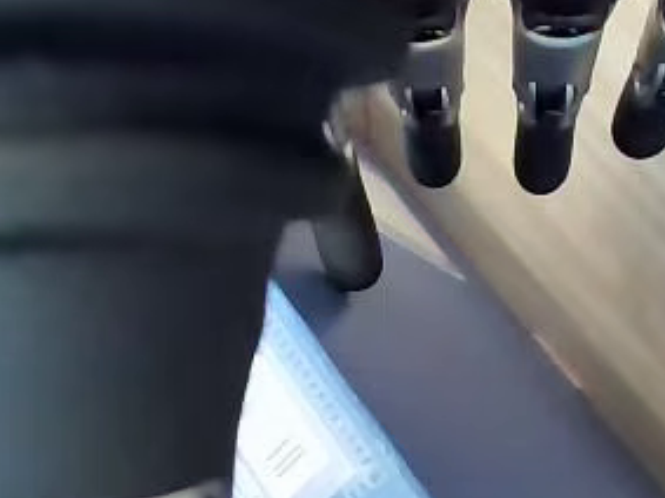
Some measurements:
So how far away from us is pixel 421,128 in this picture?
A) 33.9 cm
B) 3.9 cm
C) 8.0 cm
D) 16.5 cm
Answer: D) 16.5 cm
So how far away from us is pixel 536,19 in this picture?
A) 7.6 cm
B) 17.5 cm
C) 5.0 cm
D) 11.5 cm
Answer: D) 11.5 cm
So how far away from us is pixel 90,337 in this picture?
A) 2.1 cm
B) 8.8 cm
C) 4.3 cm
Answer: C) 4.3 cm
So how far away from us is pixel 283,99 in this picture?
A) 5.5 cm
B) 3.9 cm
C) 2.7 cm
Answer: A) 5.5 cm
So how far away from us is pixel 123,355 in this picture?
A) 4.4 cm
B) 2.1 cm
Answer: A) 4.4 cm
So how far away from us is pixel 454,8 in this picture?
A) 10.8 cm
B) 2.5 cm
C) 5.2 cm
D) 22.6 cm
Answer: A) 10.8 cm
